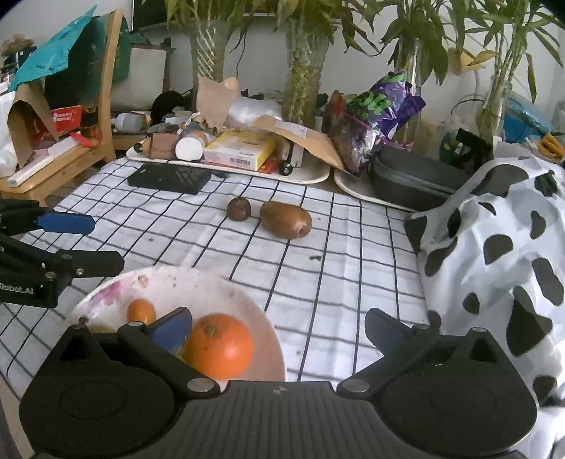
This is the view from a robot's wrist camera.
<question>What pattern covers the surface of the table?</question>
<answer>It has a grid of dark lines on a white background.</answer>
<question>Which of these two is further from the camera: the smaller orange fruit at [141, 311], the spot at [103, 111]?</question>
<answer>The spot at [103, 111].</answer>
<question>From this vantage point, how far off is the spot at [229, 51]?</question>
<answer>34.2 in.</answer>
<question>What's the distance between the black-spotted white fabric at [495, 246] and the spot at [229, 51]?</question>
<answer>44.4 in.</answer>
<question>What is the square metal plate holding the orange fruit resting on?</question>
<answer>The plate is round, not square, and rests on the table.</answer>
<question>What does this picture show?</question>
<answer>A white tabletop holds a plate of orange fruit and two brown fruits, with black gripper parts in front and clutter and leafy stalks in vases behind.</answer>
